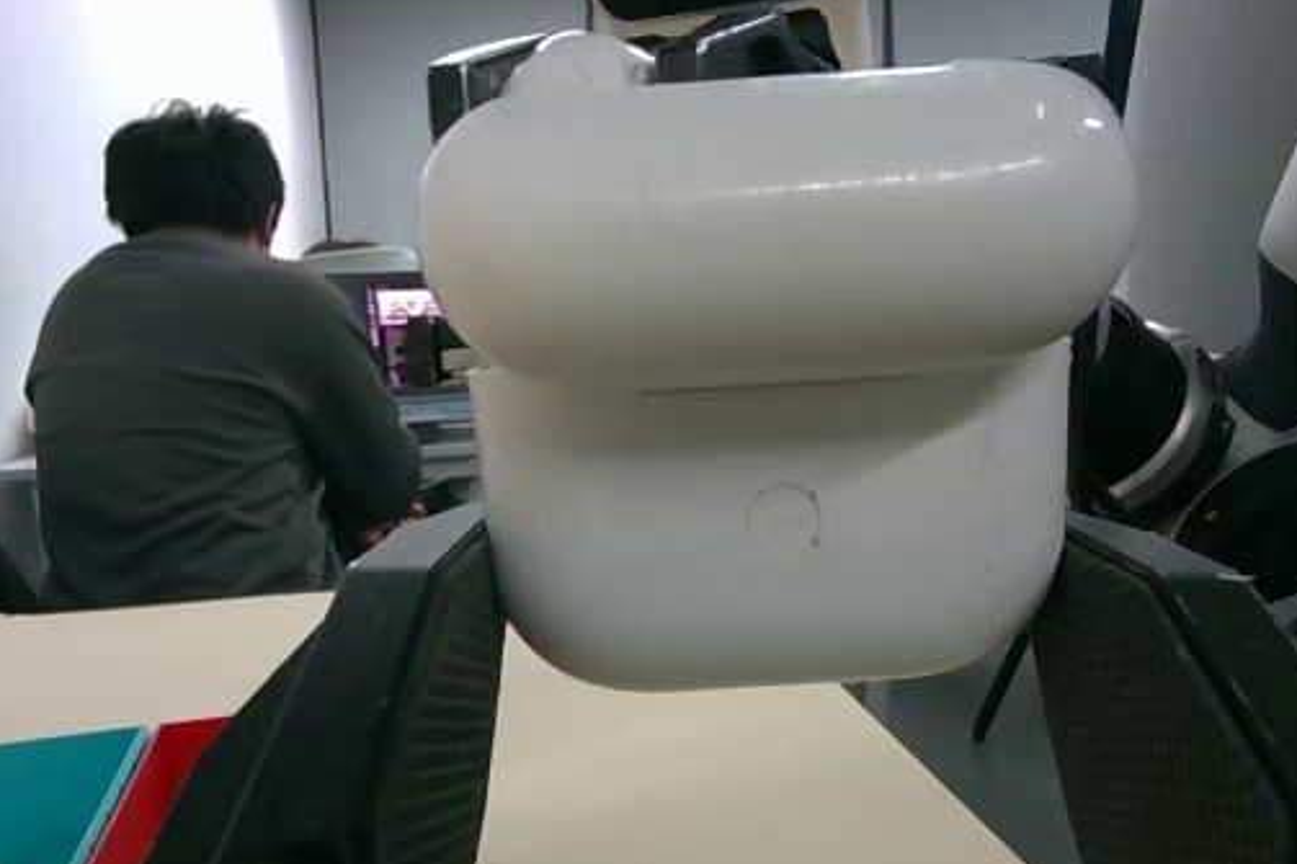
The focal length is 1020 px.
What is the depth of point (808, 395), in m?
0.083
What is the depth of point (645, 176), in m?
0.070
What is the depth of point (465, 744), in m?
0.081
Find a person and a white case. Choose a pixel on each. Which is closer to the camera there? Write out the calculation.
Person: pixel (207, 416), depth: about 105.2 cm
White case: pixel (777, 496), depth: about 8.5 cm
Depths: 8.5 < 105.2
Closer: white case
